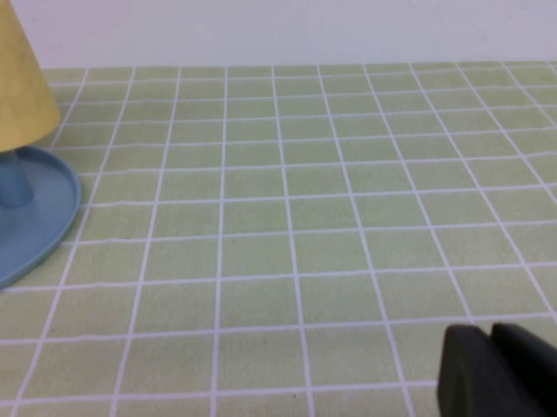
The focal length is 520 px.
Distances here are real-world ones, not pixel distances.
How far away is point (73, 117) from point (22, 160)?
87 millimetres

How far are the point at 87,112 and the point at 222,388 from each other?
0.338 meters

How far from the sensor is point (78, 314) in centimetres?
33.0

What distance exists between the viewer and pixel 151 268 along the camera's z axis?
360mm

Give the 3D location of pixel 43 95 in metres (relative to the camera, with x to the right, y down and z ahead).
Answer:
(-0.154, -0.082, 0.358)

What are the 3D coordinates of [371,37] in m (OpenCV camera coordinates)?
(0.108, -0.195, 0.577)

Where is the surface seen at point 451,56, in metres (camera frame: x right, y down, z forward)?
(0.201, -0.180, 0.596)

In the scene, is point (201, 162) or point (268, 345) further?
point (201, 162)

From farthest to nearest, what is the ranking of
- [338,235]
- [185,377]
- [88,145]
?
[88,145]
[338,235]
[185,377]

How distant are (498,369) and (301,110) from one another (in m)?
0.450

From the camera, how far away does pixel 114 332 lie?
0.320 meters

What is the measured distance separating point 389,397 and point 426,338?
4.9 cm

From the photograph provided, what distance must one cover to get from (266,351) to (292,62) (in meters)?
0.382

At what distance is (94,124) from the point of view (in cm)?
50.3

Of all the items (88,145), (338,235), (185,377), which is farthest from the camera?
(88,145)

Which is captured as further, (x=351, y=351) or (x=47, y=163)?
(x=47, y=163)

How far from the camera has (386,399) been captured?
0.288 m

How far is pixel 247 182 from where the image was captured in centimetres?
43.6

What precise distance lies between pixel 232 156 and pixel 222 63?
17.8 cm

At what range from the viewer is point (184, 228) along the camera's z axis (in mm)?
393

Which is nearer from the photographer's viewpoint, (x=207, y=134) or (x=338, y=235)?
(x=338, y=235)

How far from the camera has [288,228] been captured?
392 mm

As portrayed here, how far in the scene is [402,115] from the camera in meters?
0.513
